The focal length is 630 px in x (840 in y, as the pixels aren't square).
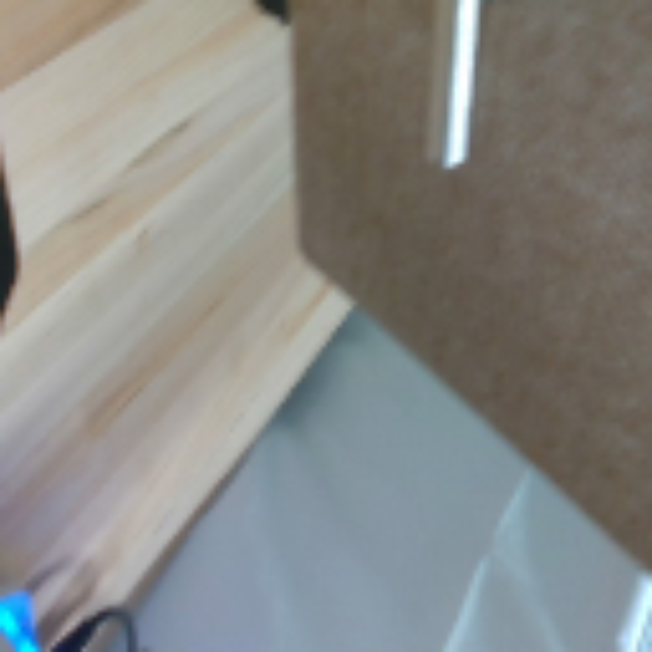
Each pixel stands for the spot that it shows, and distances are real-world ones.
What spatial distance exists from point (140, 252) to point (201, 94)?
0.106m

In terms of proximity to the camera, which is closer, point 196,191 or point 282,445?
point 196,191

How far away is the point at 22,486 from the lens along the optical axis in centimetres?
45.4

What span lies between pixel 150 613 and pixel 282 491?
15.9 centimetres

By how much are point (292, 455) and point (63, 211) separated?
0.353 metres

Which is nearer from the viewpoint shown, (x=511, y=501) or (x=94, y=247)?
(x=94, y=247)

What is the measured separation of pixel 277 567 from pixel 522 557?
10.05 inches

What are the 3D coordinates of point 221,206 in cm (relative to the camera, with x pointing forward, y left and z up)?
(55.3, 9.2, 7.8)

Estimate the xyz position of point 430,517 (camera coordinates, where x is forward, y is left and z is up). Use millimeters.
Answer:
(677, -112, -155)

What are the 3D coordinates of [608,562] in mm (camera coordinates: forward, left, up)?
(669, -297, -188)

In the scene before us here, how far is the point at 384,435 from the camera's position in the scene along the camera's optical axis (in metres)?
0.729

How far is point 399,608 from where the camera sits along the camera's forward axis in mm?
620

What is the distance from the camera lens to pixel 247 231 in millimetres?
591

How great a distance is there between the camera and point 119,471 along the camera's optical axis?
0.532 m

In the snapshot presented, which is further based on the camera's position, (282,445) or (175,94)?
(282,445)

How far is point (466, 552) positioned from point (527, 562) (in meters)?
0.064

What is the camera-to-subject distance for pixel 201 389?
0.594m

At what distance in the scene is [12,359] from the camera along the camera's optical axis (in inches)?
16.60

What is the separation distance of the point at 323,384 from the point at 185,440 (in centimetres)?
21.1

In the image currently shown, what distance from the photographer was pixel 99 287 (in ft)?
1.528

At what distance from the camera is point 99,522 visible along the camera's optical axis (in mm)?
527
